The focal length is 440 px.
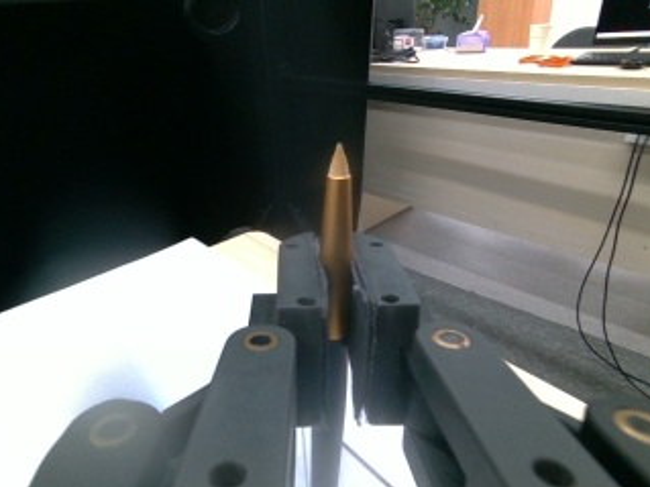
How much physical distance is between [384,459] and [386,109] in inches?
56.19

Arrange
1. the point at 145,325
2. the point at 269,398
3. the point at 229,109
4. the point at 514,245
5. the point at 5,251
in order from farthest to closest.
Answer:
the point at 514,245, the point at 229,109, the point at 5,251, the point at 145,325, the point at 269,398

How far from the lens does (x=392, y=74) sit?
142.0 centimetres

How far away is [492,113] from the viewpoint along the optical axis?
0.941 m

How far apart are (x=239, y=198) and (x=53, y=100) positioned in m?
0.660

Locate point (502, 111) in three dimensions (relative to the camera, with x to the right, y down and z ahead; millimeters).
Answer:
(358, -269, 925)

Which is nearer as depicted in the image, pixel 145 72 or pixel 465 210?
pixel 145 72

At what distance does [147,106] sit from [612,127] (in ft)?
3.650

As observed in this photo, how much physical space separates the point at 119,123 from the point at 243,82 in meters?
0.429

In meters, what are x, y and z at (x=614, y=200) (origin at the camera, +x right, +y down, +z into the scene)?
(0.735, -0.109, 1.179)

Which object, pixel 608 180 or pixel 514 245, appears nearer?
pixel 608 180

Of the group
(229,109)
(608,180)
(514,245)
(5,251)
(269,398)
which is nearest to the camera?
(269,398)

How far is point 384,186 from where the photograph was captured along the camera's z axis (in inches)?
67.29

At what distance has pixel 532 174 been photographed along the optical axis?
130.0cm

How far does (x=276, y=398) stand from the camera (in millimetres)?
56

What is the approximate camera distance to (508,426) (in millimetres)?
51

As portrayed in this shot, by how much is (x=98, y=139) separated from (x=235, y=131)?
0.456m

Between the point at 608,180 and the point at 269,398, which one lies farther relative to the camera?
the point at 608,180

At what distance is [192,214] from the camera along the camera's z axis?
1.437m

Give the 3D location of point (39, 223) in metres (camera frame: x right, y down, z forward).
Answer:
(-0.752, -0.054, 1.107)

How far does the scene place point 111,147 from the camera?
3.892ft

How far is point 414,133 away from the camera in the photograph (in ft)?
5.006

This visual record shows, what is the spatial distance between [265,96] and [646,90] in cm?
98.8
